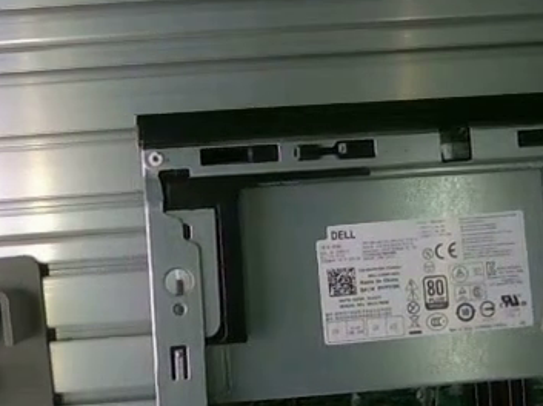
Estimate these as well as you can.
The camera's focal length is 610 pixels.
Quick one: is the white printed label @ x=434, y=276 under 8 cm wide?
yes
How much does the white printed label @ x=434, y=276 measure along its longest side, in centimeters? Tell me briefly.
Judging from the image, the white printed label @ x=434, y=276 is about 7.6 cm long.
